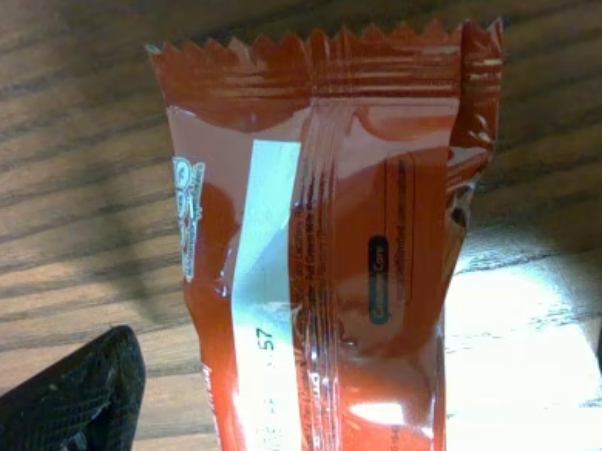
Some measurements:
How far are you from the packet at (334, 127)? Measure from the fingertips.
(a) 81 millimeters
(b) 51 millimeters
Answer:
b
